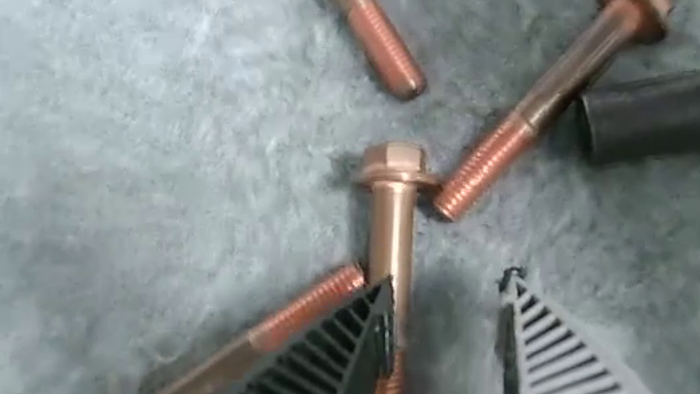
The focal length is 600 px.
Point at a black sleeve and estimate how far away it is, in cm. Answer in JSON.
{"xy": [668, 114], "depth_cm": 13.3}
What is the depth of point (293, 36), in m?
0.17
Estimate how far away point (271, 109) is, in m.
0.16
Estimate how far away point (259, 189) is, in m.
0.16
